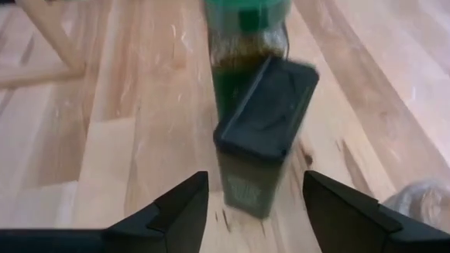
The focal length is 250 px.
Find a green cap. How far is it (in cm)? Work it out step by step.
Pixel: (236, 16)
Opposite edges: (206, 17), (285, 17)
Size in pixels = 285 - 206 = 79 px
Actual size ≈ 3.8 cm
Distance from the camera = focal length * actual size / size in pixels = 250 * 3.8 / 79 = 12.0 cm
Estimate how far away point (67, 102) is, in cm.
22.9
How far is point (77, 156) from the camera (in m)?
0.198
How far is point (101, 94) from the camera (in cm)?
23.3
